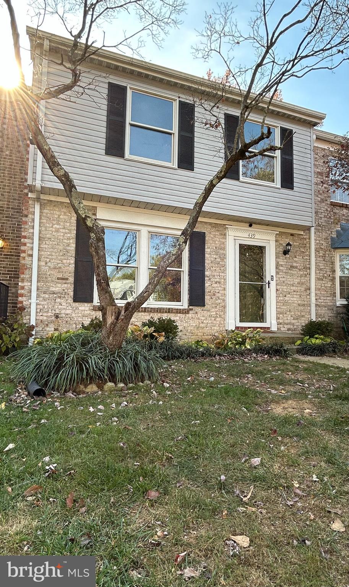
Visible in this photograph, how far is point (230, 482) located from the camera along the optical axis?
2.12 meters

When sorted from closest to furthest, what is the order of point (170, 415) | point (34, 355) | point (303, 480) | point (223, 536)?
point (223, 536)
point (303, 480)
point (170, 415)
point (34, 355)

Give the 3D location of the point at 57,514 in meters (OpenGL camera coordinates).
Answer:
(-0.61, -1.16, -1.78)

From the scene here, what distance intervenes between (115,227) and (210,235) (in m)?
2.28

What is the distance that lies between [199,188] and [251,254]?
225cm

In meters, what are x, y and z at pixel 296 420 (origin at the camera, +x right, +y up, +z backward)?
(1.11, -1.16, -3.08)

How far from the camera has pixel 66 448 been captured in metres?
2.46

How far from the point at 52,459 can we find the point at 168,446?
0.81 metres

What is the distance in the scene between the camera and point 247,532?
5.55 feet

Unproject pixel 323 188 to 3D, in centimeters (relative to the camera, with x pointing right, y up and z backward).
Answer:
(424, 298, -962)

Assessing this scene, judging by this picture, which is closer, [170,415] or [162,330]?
[170,415]

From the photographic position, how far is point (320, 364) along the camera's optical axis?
19.1 feet

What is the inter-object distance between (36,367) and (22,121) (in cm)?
612

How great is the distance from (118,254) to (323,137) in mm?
6876

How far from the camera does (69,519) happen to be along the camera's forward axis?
174 cm

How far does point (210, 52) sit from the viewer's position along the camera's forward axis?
5574mm

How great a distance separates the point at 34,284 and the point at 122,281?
179 cm

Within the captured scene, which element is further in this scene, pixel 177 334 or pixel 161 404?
pixel 177 334

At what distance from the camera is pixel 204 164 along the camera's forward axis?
7809 mm

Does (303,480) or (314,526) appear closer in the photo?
(314,526)

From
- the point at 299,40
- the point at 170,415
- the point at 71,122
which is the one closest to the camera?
the point at 170,415

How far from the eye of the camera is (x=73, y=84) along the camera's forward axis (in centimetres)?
492

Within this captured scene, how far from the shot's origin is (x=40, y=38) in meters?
6.39
